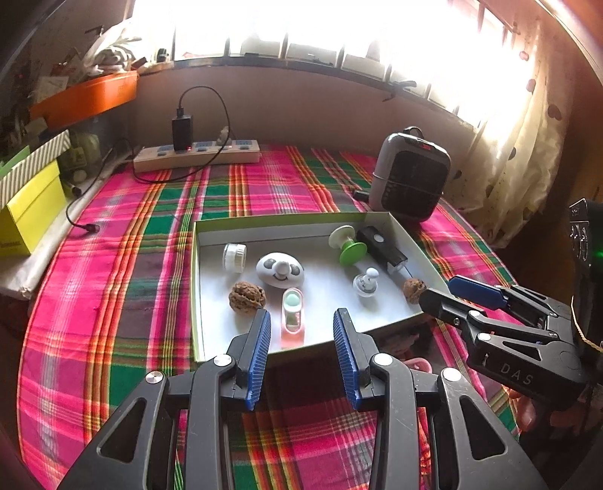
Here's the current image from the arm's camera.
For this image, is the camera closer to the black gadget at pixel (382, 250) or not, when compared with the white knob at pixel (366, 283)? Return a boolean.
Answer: False
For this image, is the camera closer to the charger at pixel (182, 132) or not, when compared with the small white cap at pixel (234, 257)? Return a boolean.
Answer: False
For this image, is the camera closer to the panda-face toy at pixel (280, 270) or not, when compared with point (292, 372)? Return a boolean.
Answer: False
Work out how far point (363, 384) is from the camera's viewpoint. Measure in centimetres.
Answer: About 6.9 centimetres from the camera.
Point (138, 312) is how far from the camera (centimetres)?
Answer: The camera is 16.9 centimetres from point (138, 312).
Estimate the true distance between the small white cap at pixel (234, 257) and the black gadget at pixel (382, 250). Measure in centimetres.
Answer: Looks like 15.7 centimetres.
